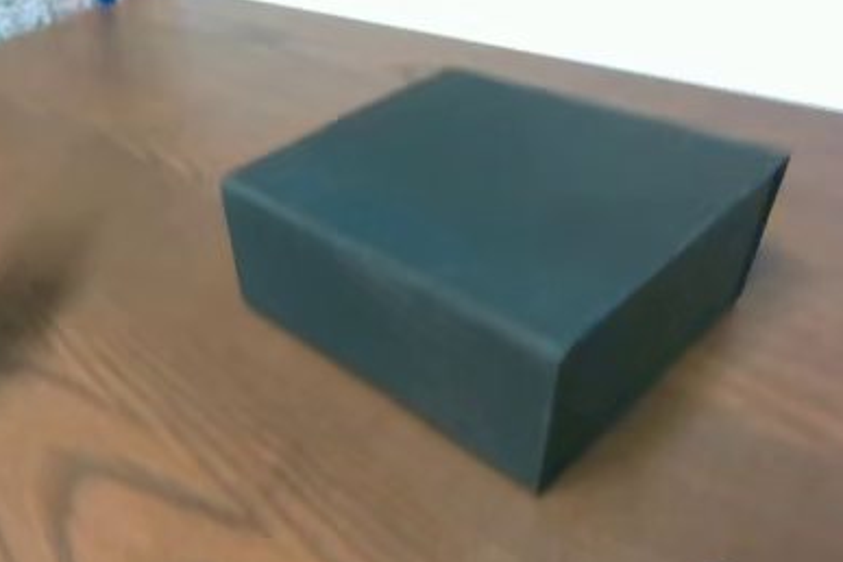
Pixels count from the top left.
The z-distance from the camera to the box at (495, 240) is 29cm.
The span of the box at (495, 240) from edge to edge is 21cm.
